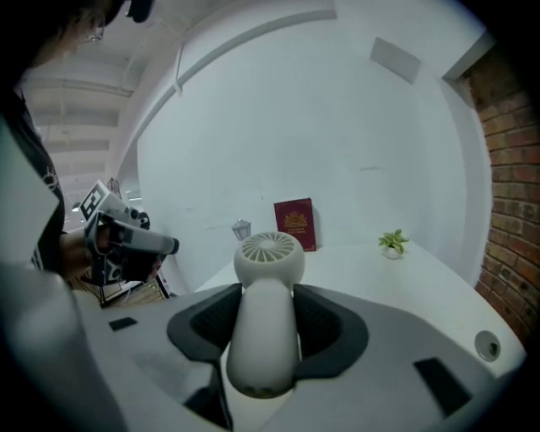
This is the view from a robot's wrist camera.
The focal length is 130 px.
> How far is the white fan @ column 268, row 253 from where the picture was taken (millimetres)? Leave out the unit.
116
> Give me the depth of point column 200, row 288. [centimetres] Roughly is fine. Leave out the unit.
37
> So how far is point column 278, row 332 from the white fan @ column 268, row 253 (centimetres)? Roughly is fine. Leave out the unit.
6
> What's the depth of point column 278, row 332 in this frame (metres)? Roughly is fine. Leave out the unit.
0.07
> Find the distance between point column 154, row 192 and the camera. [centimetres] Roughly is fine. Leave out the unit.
97
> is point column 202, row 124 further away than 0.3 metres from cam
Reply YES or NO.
YES
